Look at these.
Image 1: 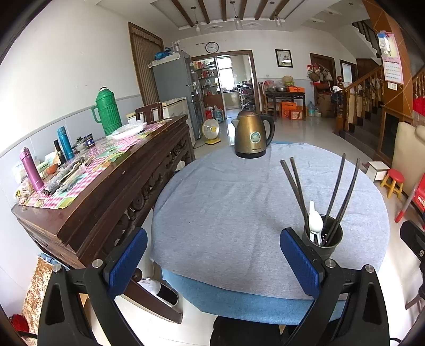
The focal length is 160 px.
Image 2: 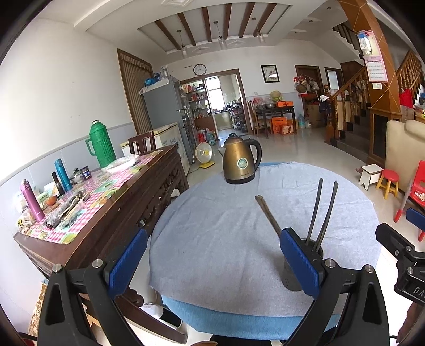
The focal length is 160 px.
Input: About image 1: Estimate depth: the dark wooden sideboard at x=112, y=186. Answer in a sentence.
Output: I'd say 36.0cm.
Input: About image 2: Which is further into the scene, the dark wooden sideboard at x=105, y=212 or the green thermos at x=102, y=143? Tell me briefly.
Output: the green thermos
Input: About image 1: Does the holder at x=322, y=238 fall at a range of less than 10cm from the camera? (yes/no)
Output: no
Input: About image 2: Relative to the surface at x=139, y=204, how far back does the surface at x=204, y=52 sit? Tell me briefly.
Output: 298.5cm.
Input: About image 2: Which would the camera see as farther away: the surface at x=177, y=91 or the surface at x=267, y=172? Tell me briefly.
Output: Farther: the surface at x=177, y=91
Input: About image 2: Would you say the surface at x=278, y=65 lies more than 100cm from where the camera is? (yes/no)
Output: yes
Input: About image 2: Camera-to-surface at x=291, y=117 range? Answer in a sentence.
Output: It's roughly 392.8cm from the lens.
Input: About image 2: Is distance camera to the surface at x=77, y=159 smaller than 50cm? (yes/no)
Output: no
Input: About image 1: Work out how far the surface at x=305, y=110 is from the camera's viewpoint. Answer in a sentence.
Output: It's about 373.4cm away.
